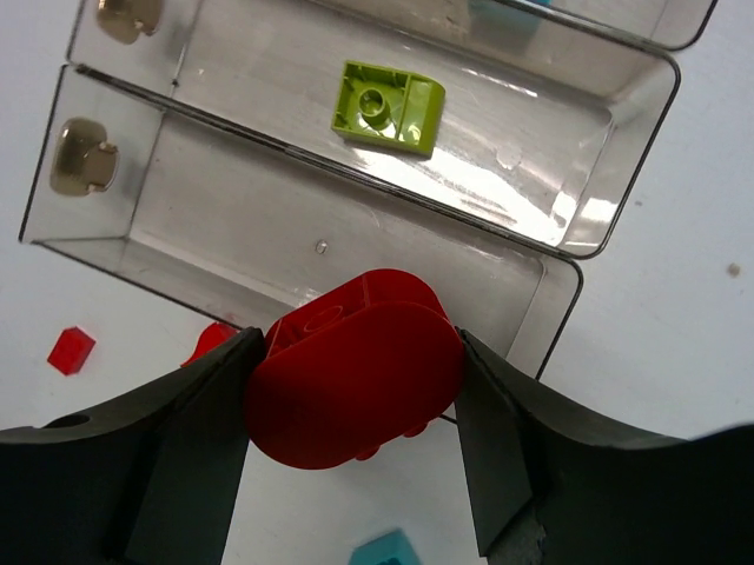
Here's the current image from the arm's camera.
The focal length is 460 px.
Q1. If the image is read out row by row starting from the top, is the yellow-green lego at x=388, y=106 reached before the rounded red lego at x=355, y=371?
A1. Yes

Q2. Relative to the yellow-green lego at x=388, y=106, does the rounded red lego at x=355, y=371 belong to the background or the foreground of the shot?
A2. The foreground

